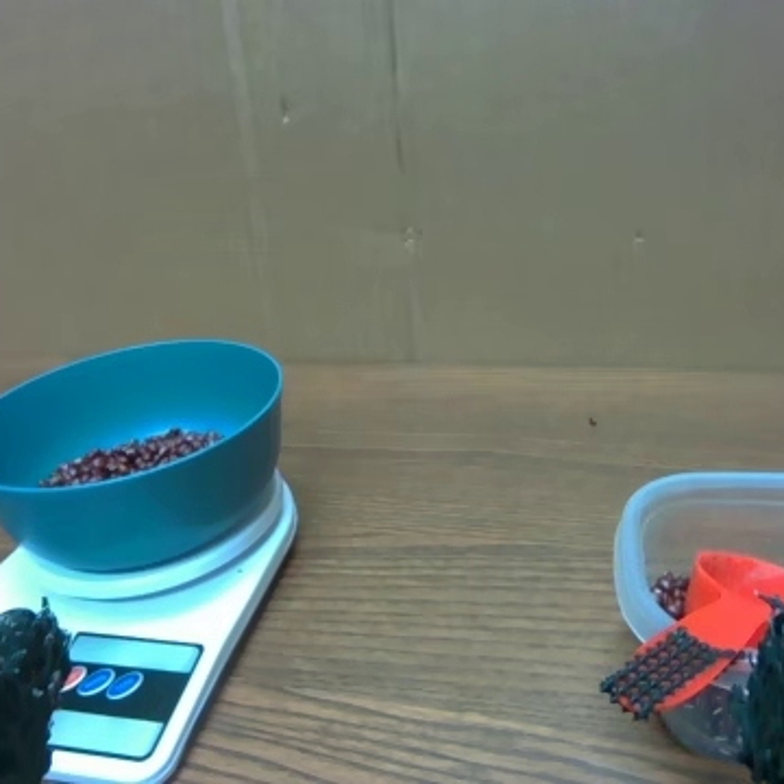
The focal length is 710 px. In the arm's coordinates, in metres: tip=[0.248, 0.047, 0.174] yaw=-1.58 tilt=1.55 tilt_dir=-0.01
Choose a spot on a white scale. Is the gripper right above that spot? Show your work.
White scale: at (157, 619)
Going straight down, the gripper lands: below the image
Error right in the image ≈ -0.138 m
Error up in the image ≈ 0.186 m
Image right, in the arm's axes = (cos(yaw), sin(yaw)) = (cos(-1.58), sin(-1.58)) = (-0.009, -1.000)
Image up, in the arm's axes = (-sin(yaw), cos(yaw)) = (1.000, -0.009)
Move = error right · image right + error up · image up = -0.138 · (-0.009, -1.000) + 0.186 · (1.000, -0.009) = (0.187, 0.136) m
Goal = tip + move = (0.248, 0.047) + (0.187, 0.136) = (0.435, 0.183) m
Length of the move = √(0.187² + 0.136²) = 0.231 m
Lined up (within 0.02 m)? 0.231 ≥ 0.02, so no
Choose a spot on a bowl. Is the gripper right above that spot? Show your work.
Bowl: at (120, 523)
Going straight down, the gripper lands: below the image
Error right in the image ≈ -0.142 m
Error up in the image ≈ 0.188 m
Image right, in the arm's axes = (cos(yaw), sin(yaw)) = (cos(-1.58), sin(-1.58)) = (-0.009, -1.000)
Image up, in the arm's axes = (-sin(yaw), cos(yaw)) = (1.000, -0.009)
Move = error right · image right + error up · image up = -0.142 · (-0.009, -1.000) + 0.188 · (1.000, -0.009) = (0.189, 0.140) m
Goal = tip + move = (0.248, 0.047) + (0.189, 0.140) = (0.437, 0.187) m
Length of the move = √(0.189² + 0.140²) = 0.235 m
Lined up (within 0.02 m)? 0.235 ≥ 0.02, so no
